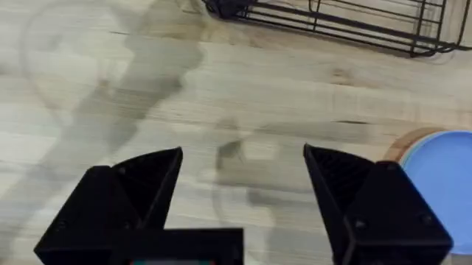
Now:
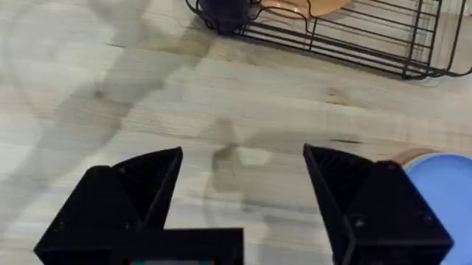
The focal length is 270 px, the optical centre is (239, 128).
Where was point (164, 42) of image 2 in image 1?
[166, 28]
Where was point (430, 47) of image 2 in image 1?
[439, 22]
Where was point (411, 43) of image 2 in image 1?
[418, 18]
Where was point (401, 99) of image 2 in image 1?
[409, 78]
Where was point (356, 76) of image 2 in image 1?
[362, 55]
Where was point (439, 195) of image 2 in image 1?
[449, 174]
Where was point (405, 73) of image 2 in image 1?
[413, 50]
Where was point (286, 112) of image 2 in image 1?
[291, 94]
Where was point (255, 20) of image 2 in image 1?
[258, 1]
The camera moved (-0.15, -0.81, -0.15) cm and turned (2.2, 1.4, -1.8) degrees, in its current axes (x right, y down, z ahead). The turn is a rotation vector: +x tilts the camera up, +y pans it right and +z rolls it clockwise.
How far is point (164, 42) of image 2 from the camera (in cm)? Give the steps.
Same point in image 1: (166, 28)
Lens distortion: small
Corrected for the turn = (166, 28) rotated by (-2.2, -1.4, 1.8) degrees = (163, 37)
Parallax in y = 37 − 42 = -5 px, too small to triangulate
Depth ≈ 44.3 cm
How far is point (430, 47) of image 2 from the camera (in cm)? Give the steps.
Same point in image 1: (439, 22)
Lens distortion: small
Corrected for the turn = (439, 22) rotated by (-2.2, -1.4, 1.8) degrees = (429, 42)
Parallax in y = 42 − 47 = -5 px, too small to triangulate
Depth ≈ 44.3 cm
